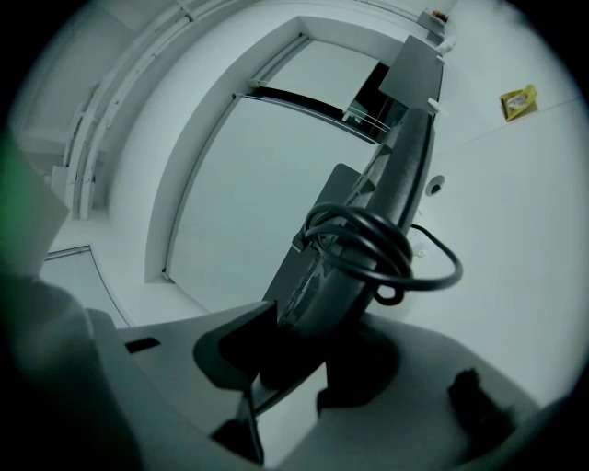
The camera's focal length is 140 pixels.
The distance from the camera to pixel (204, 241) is 682 mm.
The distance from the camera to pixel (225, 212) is 650 mm.
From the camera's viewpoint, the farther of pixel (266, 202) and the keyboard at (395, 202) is pixel (266, 202).
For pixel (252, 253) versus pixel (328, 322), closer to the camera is pixel (328, 322).
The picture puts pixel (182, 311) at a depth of 669 mm.
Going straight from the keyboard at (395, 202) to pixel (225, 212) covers 720 mm.
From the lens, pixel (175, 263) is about 733 mm away.
